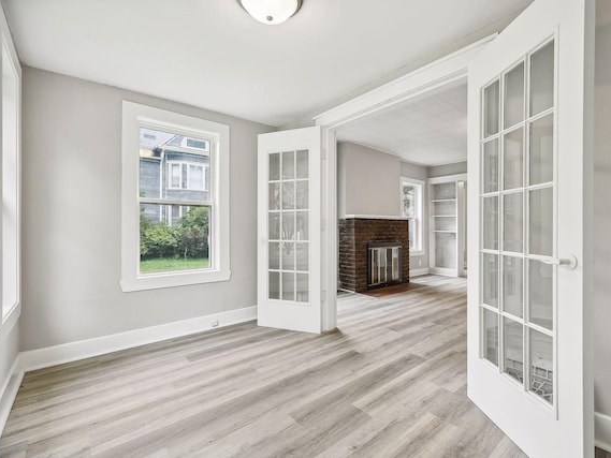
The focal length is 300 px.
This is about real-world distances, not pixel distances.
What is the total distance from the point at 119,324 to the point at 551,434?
3269mm

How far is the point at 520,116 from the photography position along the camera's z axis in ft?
4.98

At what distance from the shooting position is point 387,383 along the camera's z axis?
219 centimetres

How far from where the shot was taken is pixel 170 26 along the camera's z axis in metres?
2.03

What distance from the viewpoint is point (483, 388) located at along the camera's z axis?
177 cm

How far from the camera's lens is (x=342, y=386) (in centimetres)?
215

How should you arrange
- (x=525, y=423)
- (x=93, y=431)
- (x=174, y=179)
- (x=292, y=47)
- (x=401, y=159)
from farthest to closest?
1. (x=401, y=159)
2. (x=174, y=179)
3. (x=292, y=47)
4. (x=93, y=431)
5. (x=525, y=423)

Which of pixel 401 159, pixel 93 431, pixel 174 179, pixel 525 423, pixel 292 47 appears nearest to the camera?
pixel 525 423

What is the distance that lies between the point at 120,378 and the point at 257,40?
8.86 feet

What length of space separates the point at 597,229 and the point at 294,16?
2.12 m

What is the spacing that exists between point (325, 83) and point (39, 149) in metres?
2.47

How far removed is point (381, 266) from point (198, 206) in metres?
3.67

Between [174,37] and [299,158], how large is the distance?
5.26ft

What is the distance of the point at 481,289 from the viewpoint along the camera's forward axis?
1.77m

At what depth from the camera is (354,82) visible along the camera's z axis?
108 inches

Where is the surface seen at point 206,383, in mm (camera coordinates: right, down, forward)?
(-716, 1131, 2259)

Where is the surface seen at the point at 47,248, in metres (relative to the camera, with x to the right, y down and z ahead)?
(-2.12, 0.16, 2.62)

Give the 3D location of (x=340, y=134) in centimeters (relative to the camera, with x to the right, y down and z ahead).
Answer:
(61, -159, 509)

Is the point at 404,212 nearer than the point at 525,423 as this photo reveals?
No

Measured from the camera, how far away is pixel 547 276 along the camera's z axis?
1.36m

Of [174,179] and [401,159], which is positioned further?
[401,159]

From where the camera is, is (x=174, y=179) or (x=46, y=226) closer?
(x=46, y=226)

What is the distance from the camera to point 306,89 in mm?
2935
